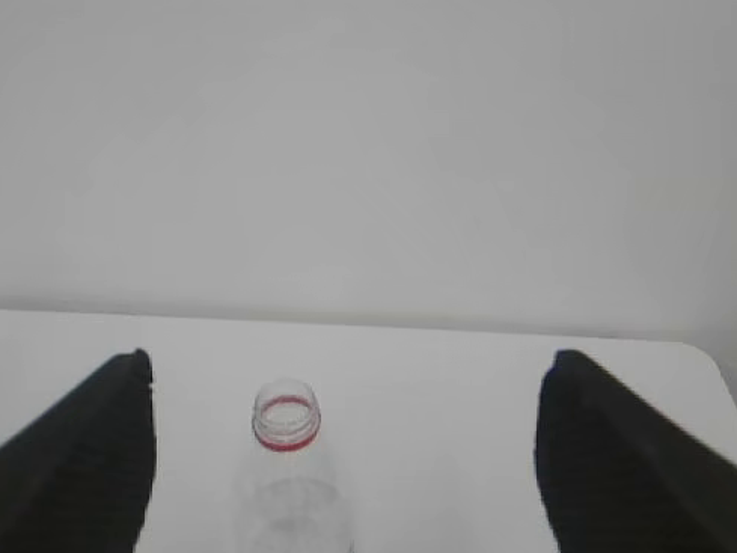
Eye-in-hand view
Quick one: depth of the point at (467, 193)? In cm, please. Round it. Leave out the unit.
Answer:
62
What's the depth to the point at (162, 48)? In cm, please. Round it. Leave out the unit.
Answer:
54
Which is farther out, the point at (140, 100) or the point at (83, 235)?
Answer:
point at (83, 235)
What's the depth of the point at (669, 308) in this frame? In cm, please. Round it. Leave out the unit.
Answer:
69
